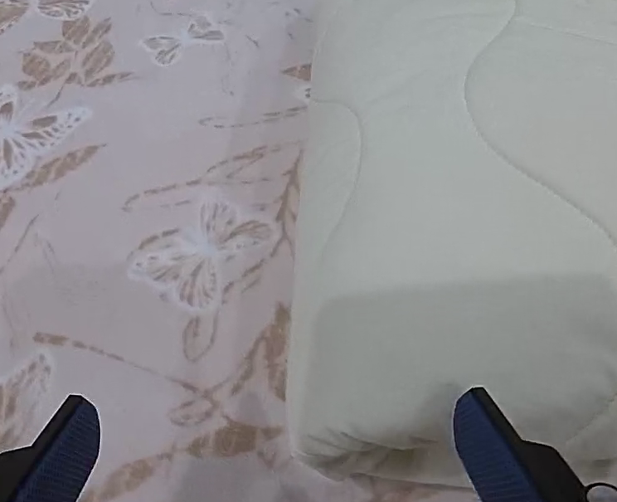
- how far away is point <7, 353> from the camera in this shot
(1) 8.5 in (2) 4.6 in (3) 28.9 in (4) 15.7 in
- (1)
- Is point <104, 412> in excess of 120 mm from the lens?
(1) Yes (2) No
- (1)
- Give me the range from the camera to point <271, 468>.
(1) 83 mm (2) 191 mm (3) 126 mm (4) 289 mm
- (2)
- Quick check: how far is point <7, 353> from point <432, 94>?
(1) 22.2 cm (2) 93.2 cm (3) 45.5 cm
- (1)
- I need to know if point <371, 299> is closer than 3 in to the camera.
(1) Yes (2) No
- (2)
